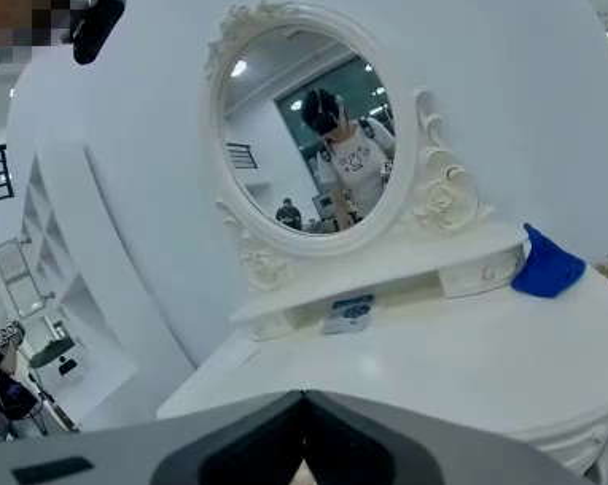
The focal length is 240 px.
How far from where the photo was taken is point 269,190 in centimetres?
66.6

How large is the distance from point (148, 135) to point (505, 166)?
1098 mm

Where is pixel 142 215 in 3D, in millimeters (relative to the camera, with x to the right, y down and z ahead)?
(-681, -127, 912)

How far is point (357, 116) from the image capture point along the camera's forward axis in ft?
1.771

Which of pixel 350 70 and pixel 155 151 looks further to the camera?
pixel 155 151

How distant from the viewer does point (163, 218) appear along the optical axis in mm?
866

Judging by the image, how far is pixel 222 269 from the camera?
821 mm

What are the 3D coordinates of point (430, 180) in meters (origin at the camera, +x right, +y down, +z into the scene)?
(0.277, -0.141, 0.494)

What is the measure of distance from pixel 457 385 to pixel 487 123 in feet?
1.720

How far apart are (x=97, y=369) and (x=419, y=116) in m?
1.902

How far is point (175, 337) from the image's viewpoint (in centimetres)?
107.1

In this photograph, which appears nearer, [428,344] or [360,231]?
[428,344]

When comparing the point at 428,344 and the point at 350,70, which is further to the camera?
the point at 350,70

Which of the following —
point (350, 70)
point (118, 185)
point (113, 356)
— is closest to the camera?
point (350, 70)

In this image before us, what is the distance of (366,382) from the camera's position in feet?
1.122

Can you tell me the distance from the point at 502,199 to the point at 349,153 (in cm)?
37.0

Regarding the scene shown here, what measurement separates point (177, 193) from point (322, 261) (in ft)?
1.880

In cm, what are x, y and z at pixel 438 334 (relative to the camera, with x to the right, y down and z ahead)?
(23.5, 15.6, 36.7)

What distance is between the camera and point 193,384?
0.556m

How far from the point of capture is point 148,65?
69.9cm

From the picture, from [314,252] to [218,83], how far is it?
542 mm

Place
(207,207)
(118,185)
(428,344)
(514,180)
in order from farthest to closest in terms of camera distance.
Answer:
1. (118,185)
2. (207,207)
3. (514,180)
4. (428,344)

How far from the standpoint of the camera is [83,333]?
1151 millimetres
